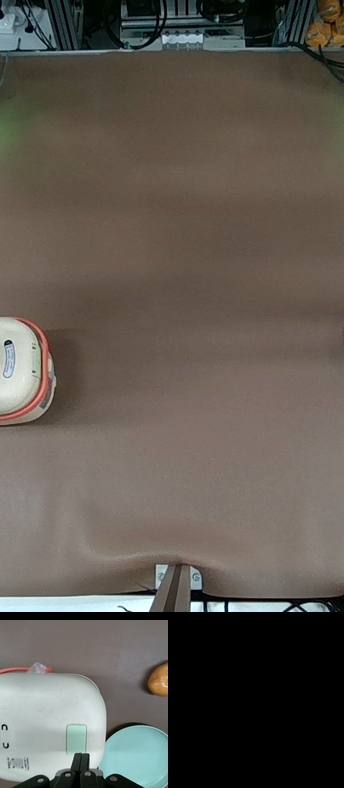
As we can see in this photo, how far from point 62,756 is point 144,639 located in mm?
301

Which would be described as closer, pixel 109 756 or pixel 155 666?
pixel 155 666

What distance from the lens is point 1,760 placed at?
215 millimetres

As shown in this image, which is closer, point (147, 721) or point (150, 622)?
point (150, 622)

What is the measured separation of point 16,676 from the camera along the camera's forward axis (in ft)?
0.673

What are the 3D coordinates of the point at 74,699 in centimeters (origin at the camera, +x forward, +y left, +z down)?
(19.3, 1.2, -0.5)

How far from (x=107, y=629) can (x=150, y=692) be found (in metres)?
0.177

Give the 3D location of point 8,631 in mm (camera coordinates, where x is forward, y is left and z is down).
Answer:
(364, 173, -166)

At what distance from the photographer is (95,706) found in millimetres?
198

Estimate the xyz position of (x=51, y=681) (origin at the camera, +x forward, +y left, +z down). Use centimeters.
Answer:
(19.8, 4.0, -2.8)

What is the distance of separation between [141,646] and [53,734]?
0.914 ft

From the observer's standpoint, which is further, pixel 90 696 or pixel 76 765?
pixel 90 696

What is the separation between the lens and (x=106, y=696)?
0.374 metres

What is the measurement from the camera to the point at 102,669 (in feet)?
1.189

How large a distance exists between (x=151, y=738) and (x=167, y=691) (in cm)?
12.9

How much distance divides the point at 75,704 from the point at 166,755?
318mm

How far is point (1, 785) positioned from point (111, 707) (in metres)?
0.378

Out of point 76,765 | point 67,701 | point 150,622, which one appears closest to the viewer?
point 76,765

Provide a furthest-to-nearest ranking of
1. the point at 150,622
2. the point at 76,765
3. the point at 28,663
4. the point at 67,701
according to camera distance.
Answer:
the point at 28,663, the point at 150,622, the point at 67,701, the point at 76,765

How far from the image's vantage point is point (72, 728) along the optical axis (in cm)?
19.9

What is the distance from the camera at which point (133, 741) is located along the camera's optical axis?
384 millimetres

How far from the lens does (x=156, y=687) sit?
0.315 meters

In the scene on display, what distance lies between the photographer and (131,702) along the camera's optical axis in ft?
1.217
